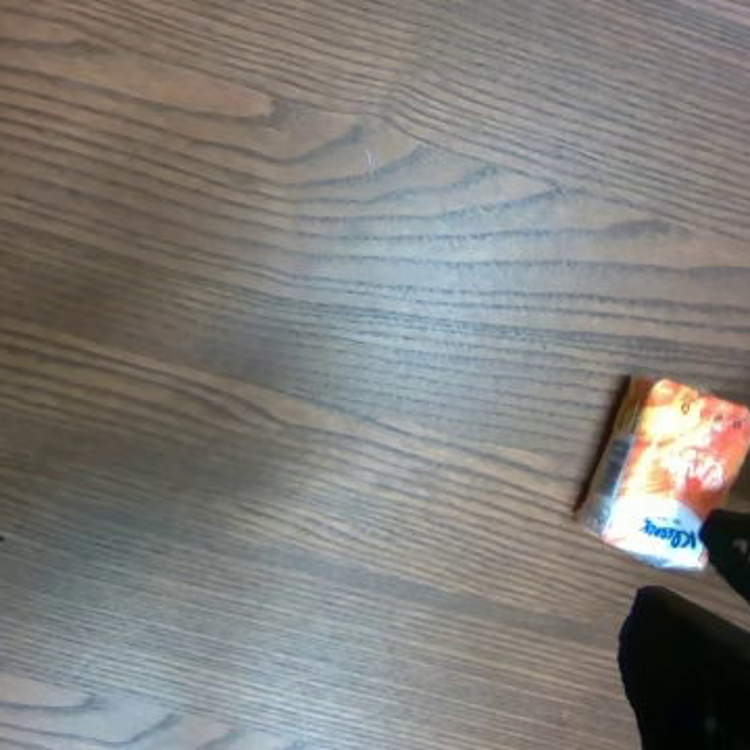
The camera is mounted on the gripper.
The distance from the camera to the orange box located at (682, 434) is 29 centimetres.
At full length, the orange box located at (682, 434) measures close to 8 centimetres.
